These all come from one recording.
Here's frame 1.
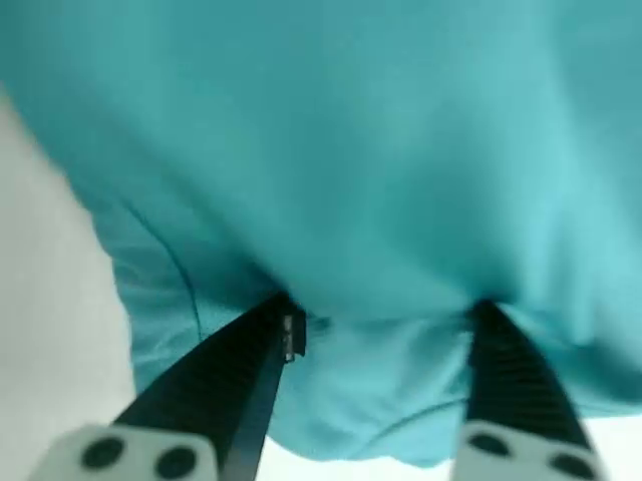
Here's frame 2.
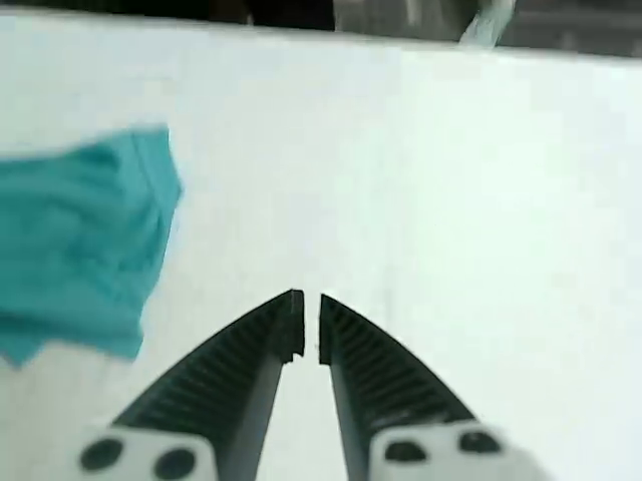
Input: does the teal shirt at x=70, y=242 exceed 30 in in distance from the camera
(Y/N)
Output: N.
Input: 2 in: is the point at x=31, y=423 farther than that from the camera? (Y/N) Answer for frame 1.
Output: Y.
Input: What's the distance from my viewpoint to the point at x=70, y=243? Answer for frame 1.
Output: Close to 4.6 in.
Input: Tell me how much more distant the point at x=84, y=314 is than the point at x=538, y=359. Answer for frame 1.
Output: About 1.0 in further away.
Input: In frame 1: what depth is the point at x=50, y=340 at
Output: It's about 4.9 in away.
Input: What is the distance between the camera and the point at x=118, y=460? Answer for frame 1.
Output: 2.8 in, roughly.
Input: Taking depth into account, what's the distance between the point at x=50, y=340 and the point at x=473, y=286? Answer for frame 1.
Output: About 4.6 in, straight-line.
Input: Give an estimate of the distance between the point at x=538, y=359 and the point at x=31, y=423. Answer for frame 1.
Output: It's about 5.4 in.
